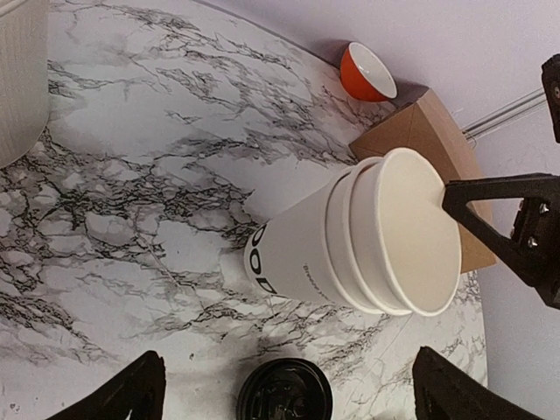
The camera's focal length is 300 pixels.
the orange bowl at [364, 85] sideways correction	12 centimeters right.
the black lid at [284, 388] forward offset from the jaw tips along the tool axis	7 centimeters.
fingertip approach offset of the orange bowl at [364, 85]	40 centimeters.
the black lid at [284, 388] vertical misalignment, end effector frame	13 centimeters down.
